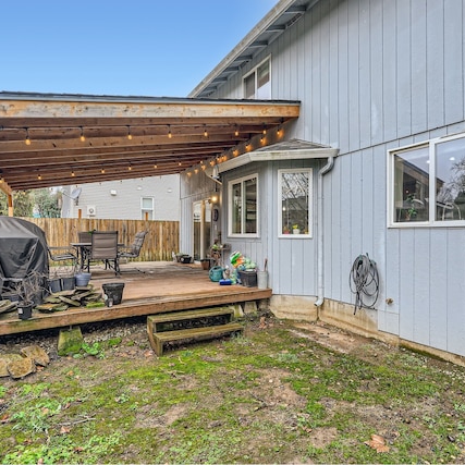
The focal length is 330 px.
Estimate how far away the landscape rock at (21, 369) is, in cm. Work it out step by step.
Endpoints: (8, 372), (34, 362)
Physical size ≈ 30.0 cm
Apparent size = sqrt((34 - 8)^2 + (372 - 362)^2) = 28 px
Depth = focal length * physical size / apparent size = 330 * 30.0 / 28 = 353.6 cm
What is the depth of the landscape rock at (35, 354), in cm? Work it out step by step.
Endpoints: (24, 347), (48, 364)
Physical size ≈ 34.1 cm
Apparent size = sqrt((48 - 24)^2 + (364 - 347)^2) = 29 px
Depth = focal length * physical size / apparent size = 330 * 34.1 / 29 = 388.0 cm
